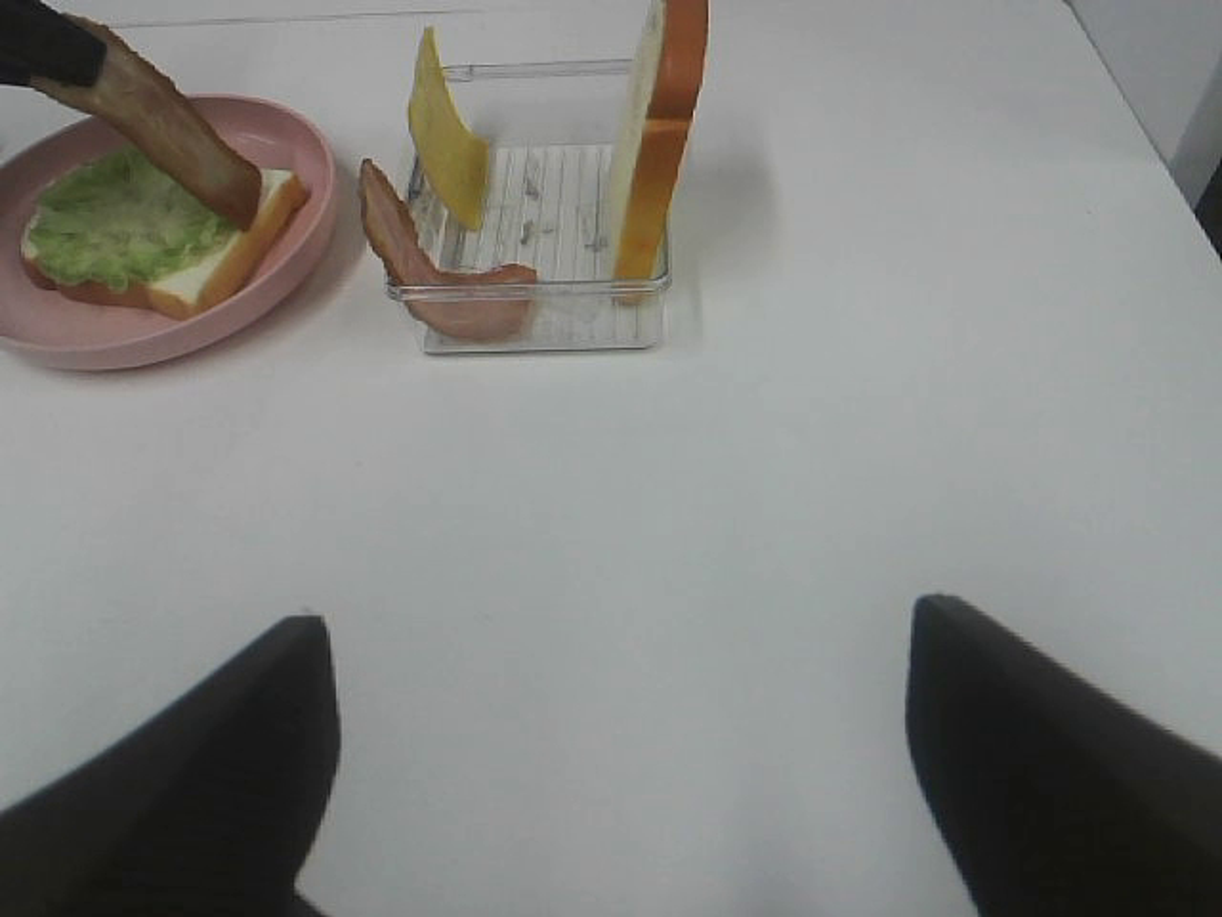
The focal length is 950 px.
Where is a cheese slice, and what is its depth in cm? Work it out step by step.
Pixel: (451, 153)
Edge pixels: (415, 66), (483, 218)
Size in the image = √((483 − 415)² + (218 − 66)²) = 167 px
True size ≈ 8.7 cm
Distance = focal length × true size / size in the image = 950 × 8.7 / 167 = 49.5 cm
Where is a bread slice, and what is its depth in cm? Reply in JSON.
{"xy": [669, 67], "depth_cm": 40.8}
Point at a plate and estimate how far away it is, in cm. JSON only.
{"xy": [58, 333], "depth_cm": 49.2}
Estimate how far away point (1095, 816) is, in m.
0.080
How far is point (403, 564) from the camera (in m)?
0.402
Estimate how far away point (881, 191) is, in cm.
53.8
